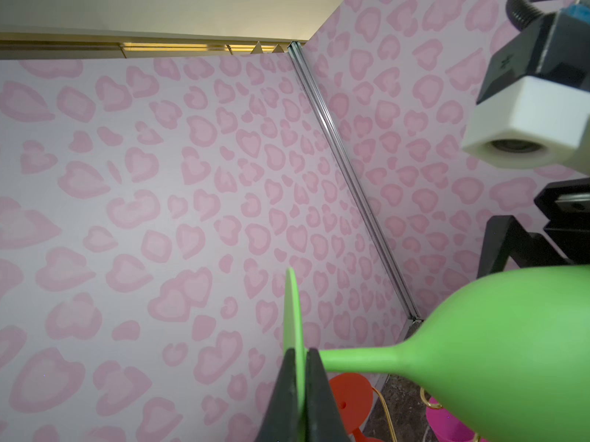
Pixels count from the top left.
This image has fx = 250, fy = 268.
depth of the point at (448,232)	72.7 cm.
closest between the point at (578,187) and the point at (311,221)	The point at (578,187).
depth reading for the point at (171,361)	43.3 cm.
depth excess of the point at (76,217) over the point at (534,53)	31.4 cm.
the point at (71,221) distance from lens	39.7 cm.
the point at (71,221) → the point at (311,221) length	50.7 cm.
